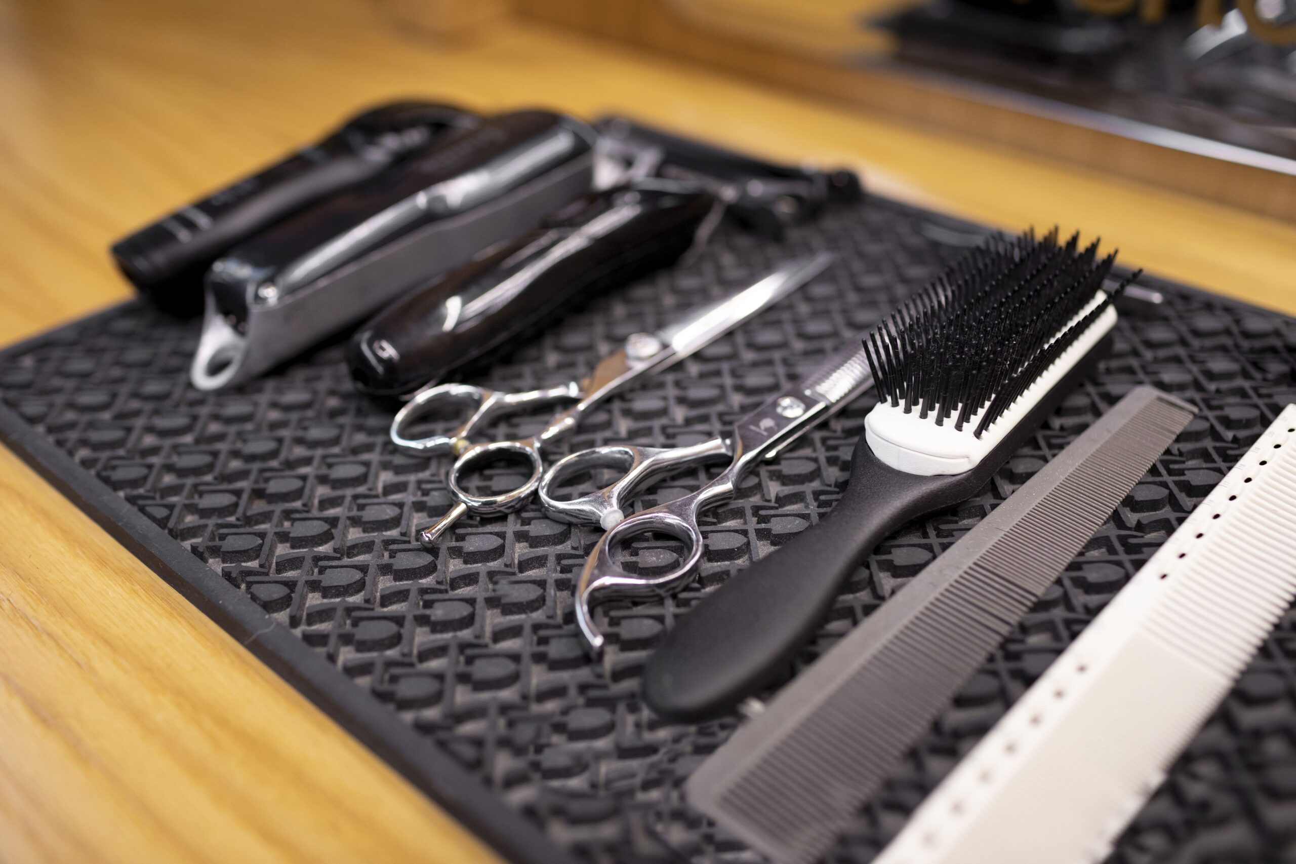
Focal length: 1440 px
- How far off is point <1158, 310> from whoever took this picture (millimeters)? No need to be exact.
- 480 mm
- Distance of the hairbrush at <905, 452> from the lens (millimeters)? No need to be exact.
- 395 mm
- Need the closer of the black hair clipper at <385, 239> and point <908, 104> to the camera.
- The black hair clipper at <385, 239>
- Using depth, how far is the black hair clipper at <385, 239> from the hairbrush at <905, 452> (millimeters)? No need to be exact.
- 200 mm
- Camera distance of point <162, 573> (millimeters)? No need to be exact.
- 415 mm
